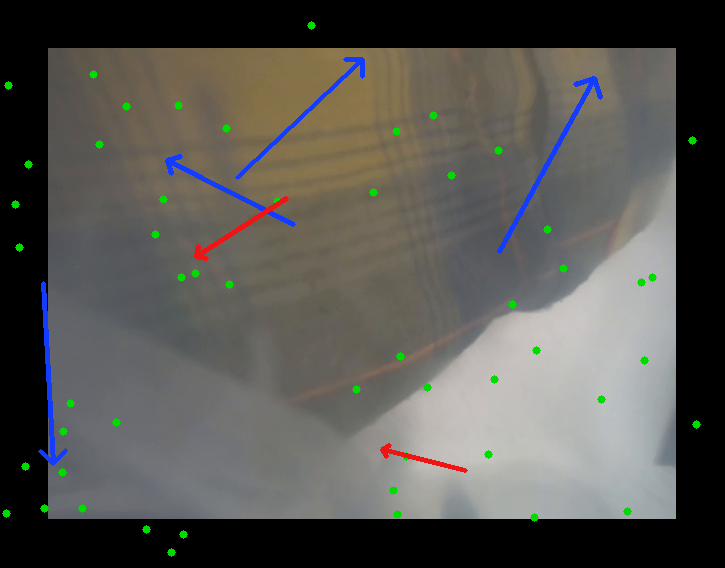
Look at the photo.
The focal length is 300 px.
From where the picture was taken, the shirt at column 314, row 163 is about 6.5 centimeters away.
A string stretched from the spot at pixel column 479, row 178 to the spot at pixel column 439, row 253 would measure 2.4 centimeters.
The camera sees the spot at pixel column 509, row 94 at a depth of 9.1 centimeters.
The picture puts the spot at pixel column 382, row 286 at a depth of 7.7 centimeters.
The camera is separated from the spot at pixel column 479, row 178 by 8.5 centimeters.
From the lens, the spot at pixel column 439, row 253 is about 8.3 centimeters away.
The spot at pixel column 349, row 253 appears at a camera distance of 7.1 centimeters.
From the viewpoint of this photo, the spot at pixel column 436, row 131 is 7.7 centimeters away.
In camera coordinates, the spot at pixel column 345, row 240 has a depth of 7.0 centimeters.
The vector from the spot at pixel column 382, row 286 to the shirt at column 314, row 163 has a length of 3.1 centimeters.
